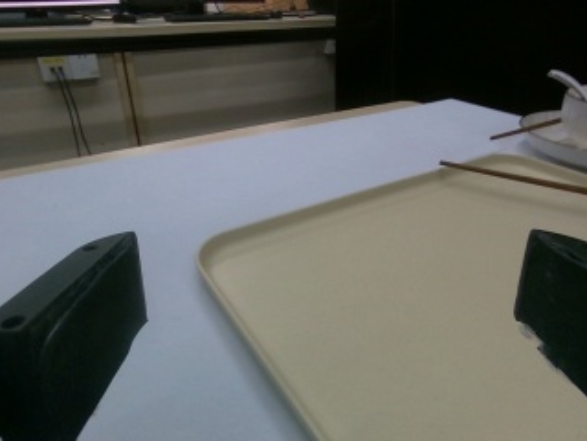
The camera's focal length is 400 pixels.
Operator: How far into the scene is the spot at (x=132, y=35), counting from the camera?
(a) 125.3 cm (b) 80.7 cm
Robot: a
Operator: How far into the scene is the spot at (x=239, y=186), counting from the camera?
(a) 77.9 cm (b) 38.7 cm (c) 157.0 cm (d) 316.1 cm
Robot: b
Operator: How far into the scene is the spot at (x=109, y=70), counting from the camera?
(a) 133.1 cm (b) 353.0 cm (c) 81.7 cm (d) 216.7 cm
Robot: a
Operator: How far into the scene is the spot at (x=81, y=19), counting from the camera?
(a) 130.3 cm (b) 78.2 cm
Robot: a
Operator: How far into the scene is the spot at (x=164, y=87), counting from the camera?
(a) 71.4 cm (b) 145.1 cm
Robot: b
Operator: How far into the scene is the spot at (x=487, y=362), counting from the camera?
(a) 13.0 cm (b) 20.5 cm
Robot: b
